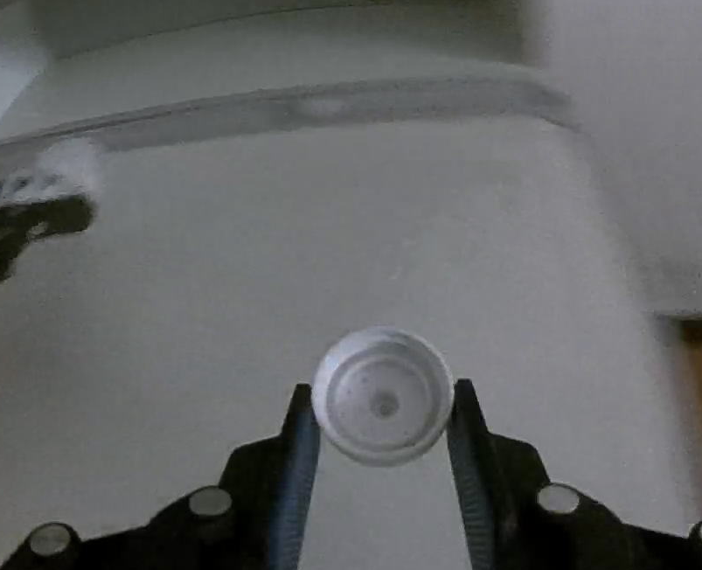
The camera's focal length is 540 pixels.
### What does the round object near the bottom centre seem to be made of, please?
It seems to be made of plastic.

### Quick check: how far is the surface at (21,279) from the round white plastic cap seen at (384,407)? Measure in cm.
25.2

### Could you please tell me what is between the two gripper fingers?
A round, whitish cap-like object is between the two gripper fingers.

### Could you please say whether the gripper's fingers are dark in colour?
Yes, the gripper's fingers are dark.

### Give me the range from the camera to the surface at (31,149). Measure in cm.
36.2

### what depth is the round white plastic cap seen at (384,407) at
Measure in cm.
10.9

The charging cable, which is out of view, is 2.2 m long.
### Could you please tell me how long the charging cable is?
2.2 m

